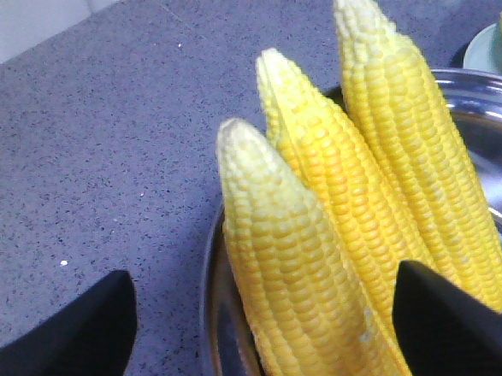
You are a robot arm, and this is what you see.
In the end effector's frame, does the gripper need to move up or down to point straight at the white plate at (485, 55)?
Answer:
The gripper should go up.
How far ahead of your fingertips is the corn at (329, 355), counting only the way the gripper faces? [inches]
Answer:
0.6 inches ahead.
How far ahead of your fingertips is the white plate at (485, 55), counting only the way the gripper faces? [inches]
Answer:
13.0 inches ahead.
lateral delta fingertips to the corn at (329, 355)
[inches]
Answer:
Best guess: 0.9 inches right.
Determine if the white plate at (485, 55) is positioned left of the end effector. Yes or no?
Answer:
no
